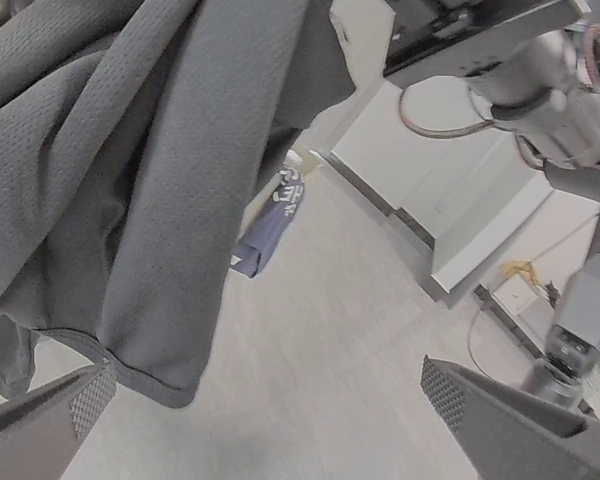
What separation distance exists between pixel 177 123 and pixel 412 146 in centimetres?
258.0

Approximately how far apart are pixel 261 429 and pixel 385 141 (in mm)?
2289

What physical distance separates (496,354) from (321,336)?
4.685 feet

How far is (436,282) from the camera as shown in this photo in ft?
6.03

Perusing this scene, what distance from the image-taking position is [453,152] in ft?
7.60

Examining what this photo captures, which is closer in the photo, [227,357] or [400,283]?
[227,357]

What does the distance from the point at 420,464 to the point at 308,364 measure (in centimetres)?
45.5

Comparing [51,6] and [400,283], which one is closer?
[51,6]

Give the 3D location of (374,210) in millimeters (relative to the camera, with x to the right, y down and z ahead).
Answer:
(581, -226, 2515)

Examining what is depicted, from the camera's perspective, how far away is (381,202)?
2.61 metres

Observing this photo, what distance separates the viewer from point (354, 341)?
1085 millimetres

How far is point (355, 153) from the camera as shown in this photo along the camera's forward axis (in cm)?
257.3

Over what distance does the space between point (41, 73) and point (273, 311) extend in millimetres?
902

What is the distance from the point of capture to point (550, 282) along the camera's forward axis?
196.8 centimetres

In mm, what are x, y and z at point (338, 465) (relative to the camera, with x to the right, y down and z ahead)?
(99, 520, 684)

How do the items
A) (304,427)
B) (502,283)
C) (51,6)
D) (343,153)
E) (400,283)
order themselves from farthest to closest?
1. (343,153)
2. (502,283)
3. (400,283)
4. (304,427)
5. (51,6)

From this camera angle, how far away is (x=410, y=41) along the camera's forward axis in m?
0.14

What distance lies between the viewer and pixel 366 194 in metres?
2.63

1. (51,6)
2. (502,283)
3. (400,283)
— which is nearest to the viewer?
(51,6)

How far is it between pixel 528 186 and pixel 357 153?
4.467ft

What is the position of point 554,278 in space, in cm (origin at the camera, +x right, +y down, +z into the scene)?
(173.4, 29.8, 195.1)

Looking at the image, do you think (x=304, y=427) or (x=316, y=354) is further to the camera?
(x=316, y=354)

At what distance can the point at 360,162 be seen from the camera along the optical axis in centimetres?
258.4
